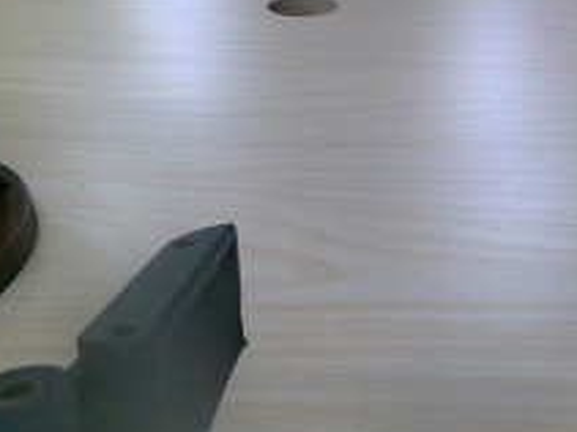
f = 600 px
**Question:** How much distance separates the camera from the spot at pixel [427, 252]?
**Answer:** 8 in

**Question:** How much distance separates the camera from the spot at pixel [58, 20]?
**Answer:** 16 in

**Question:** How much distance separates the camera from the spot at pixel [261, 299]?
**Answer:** 7 in

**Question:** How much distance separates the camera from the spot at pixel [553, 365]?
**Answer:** 6 in

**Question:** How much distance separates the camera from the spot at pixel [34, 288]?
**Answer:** 8 in

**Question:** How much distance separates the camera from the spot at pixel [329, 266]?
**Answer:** 8 in

